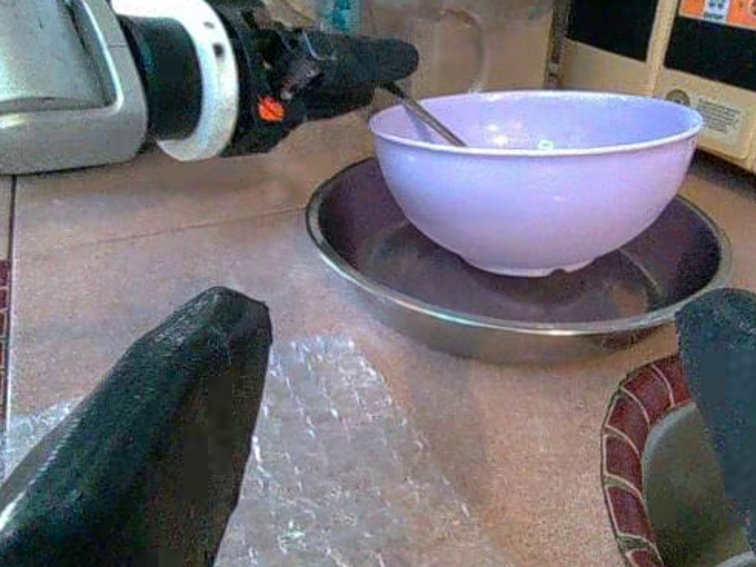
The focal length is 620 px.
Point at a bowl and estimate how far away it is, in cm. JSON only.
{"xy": [536, 179], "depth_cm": 21.6}
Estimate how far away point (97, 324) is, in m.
0.242
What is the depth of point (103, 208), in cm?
33.0
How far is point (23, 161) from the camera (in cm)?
19.8
